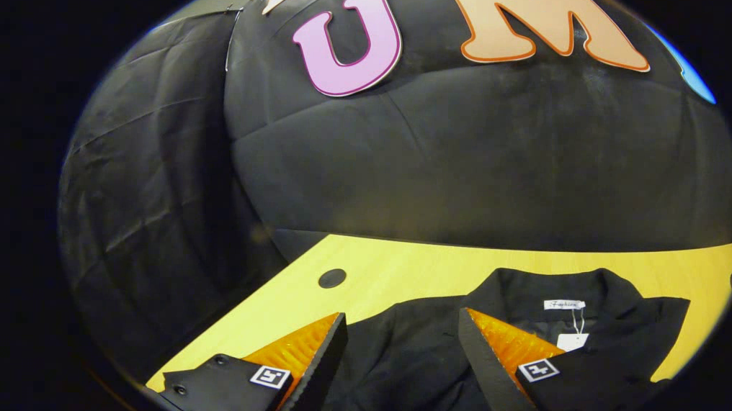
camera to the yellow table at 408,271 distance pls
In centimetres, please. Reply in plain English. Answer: Around 33.1 cm.
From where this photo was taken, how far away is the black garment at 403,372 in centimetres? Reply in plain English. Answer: About 16.8 cm.
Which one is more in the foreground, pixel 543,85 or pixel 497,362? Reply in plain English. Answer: Pixel 497,362 is nearer the lens.
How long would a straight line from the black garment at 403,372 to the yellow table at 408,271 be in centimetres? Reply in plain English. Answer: Somewhere around 17.9 cm.
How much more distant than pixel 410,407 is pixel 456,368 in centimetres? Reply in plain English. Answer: Pixel 456,368 sits 2.5 cm further back.
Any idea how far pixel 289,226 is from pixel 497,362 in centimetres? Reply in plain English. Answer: Roughly 69.2 cm in a straight line.
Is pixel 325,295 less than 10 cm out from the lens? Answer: No.
